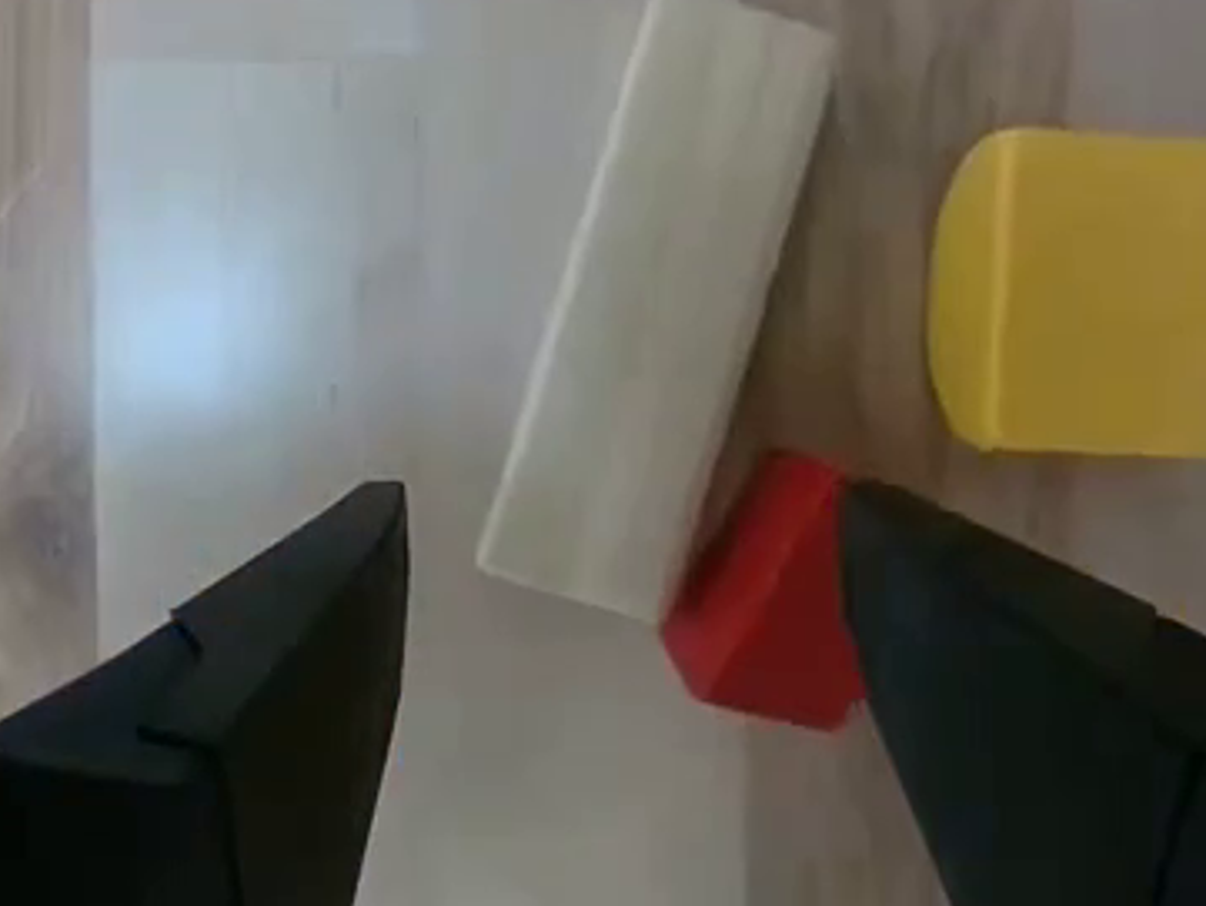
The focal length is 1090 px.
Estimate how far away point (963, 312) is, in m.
0.136
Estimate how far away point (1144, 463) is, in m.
0.151
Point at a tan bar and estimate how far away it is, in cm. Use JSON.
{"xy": [653, 309], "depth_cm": 13.3}
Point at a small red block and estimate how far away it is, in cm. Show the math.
Location: (760, 596)
Edges: (748, 481), (768, 721)
Span in the image = sqrt((768 - 748)^2 + (721 - 481)^2) = 241 px
Real span ≈ 3.0 cm
Depth = focal length * real span / span in the image = 1090 * 3.0 / 241 = 13.6 cm
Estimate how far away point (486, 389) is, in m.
0.147
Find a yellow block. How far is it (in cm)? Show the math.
Location: (1087, 295)
Edges: (1075, 452), (1083, 132)
Span in the image = sqrt((1083 - 1075)^2 + (452 - 132)^2) = 320 px
Real span ≈ 3.8 cm
Depth = focal length * real span / span in the image = 1090 * 3.8 / 320 = 12.9 cm
